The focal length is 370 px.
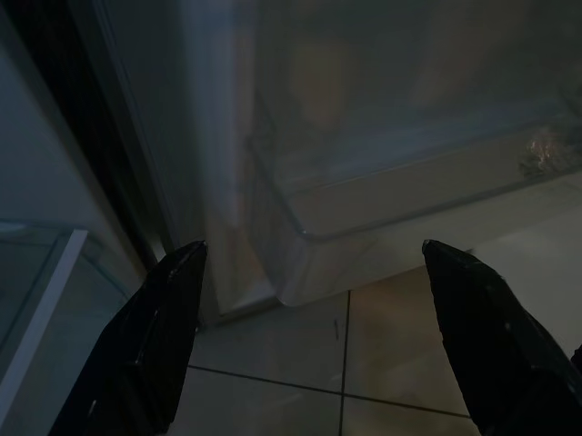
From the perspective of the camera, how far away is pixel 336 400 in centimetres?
52.4

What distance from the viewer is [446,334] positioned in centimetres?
9.5

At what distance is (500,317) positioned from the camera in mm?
74

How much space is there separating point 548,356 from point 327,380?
51.8 cm

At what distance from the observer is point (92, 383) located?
0.209ft

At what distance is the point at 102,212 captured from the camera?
0.28 m

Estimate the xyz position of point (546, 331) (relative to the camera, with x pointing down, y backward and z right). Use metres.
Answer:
(0.023, -0.071, 0.049)

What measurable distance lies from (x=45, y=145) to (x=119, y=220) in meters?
0.09

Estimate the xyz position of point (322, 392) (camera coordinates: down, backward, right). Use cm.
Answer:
(25.4, -52.8, 4.0)

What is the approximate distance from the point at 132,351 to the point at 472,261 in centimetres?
8.0

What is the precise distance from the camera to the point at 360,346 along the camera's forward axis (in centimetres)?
56.5

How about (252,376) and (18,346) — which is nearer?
(18,346)

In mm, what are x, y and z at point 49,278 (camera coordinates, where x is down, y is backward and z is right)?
(47, -277, -186)

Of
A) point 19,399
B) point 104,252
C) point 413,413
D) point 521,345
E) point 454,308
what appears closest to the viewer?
point 521,345

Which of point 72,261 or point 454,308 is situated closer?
point 454,308

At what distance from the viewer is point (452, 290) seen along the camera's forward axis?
0.10 m

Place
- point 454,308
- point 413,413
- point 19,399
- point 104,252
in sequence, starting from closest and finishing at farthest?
point 454,308 < point 19,399 < point 104,252 < point 413,413

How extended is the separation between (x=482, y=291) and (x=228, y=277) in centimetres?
36.2

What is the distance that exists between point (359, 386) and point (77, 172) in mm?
469

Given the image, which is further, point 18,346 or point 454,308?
point 18,346

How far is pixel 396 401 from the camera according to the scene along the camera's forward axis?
52.6 cm

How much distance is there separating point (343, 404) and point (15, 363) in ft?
1.37

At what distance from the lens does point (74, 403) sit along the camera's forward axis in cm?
6.2
